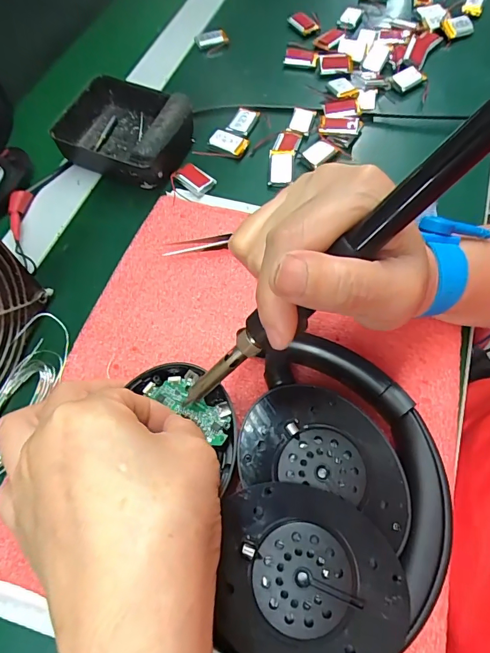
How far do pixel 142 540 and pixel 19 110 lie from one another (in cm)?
104.6

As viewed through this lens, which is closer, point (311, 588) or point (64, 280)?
point (311, 588)

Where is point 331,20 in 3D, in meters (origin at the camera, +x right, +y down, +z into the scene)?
(0.172, -0.607, 0.812)

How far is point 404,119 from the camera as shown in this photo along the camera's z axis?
358 mm

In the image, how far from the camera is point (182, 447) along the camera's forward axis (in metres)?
0.155

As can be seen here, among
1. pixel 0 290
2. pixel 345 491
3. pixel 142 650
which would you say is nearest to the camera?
pixel 142 650

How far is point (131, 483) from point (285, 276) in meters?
0.085

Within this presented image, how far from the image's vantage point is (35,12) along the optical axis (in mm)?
699

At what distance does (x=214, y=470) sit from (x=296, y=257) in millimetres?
86

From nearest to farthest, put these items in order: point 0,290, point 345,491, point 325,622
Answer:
point 325,622
point 345,491
point 0,290

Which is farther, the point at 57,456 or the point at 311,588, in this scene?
the point at 311,588

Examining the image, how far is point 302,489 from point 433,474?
2.54 inches

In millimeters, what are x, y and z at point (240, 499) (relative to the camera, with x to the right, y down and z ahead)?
(-2, 79, 186)

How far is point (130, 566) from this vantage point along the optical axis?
0.116m

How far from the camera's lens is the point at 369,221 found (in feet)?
0.484

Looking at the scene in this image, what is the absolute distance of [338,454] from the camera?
0.644 feet

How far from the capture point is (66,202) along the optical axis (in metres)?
0.322

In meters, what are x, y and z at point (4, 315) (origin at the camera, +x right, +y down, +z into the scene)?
(-0.142, -0.006, 0.240)

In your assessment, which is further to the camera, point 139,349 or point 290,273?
point 139,349

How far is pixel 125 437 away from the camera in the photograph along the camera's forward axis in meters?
0.144

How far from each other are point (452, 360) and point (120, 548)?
212 mm

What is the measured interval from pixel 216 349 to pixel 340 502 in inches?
4.46

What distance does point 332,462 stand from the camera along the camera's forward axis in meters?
0.195
